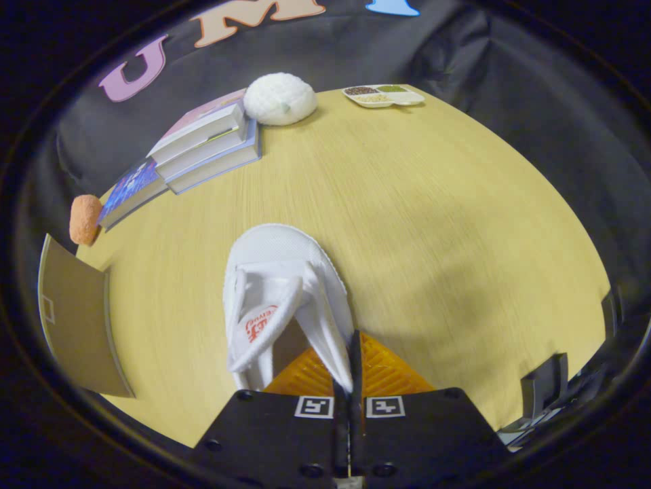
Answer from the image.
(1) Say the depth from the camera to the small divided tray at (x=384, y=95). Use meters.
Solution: About 0.376 meters.
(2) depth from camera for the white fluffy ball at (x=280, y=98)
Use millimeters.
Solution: The white fluffy ball at (x=280, y=98) sits about 299 millimeters away.
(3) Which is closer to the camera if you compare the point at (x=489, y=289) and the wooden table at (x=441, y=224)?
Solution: It looks like the point at (x=489, y=289) is nearer.
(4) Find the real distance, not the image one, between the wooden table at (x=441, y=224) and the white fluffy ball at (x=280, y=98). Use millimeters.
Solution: It comes to 344 millimeters.
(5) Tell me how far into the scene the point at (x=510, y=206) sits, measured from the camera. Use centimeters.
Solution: The camera is 21.4 centimeters from the point at (x=510, y=206).
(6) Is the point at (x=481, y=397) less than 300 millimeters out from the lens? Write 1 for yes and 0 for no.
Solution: 1
